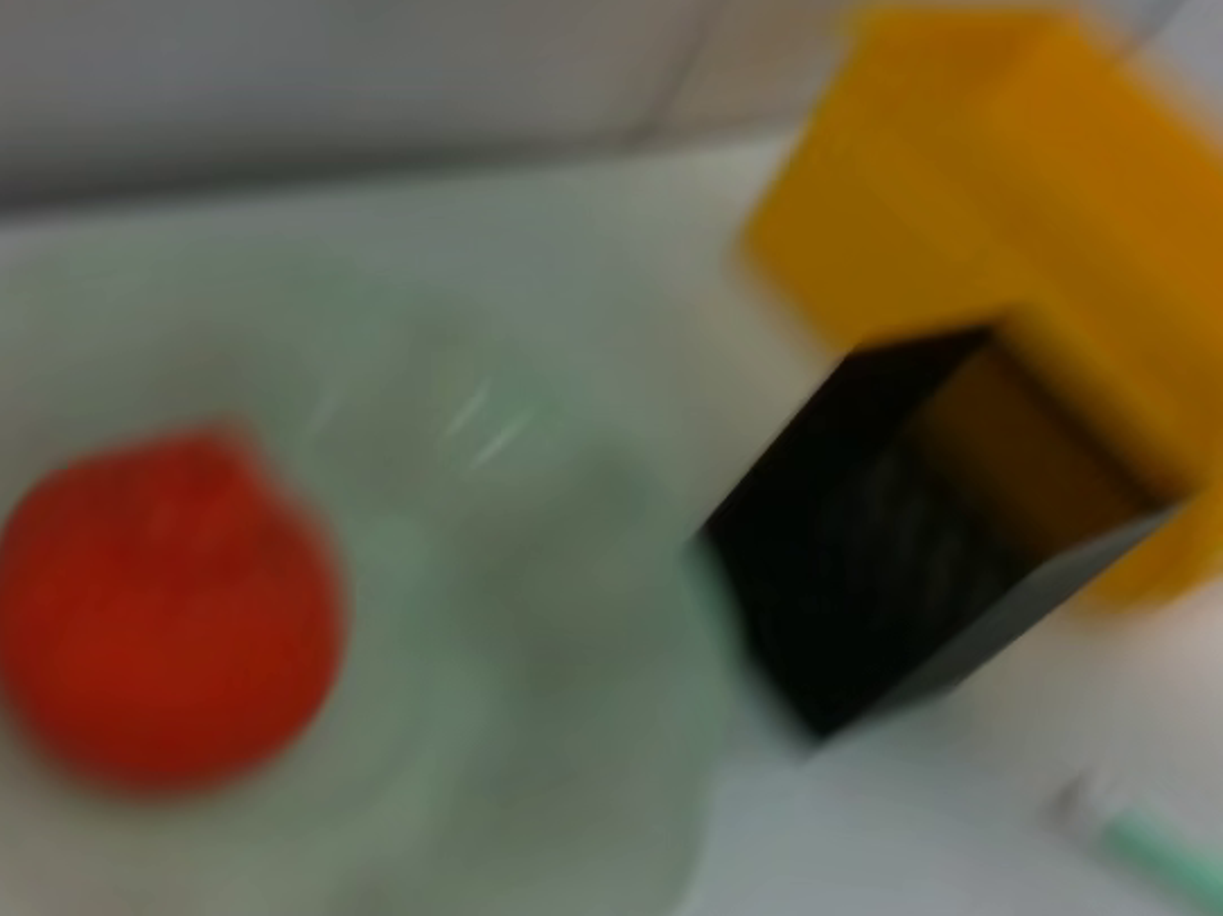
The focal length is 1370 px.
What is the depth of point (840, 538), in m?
0.371
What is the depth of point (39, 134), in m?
0.414
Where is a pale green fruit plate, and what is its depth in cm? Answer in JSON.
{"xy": [603, 659], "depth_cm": 36.1}
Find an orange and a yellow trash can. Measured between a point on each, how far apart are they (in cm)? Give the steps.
Orange: at (156, 605), depth ≈ 27.9 cm
Yellow trash can: at (998, 186), depth ≈ 45.6 cm
Offset in the image plane ≈ 26.3 cm
Depth offset = 45.6 - 27.9 = 17.7 cm
Distance = √(offset in the image plane² + depth offset²) = √(26.3² + 17.7²) = 31.7 cm
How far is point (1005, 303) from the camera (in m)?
0.464
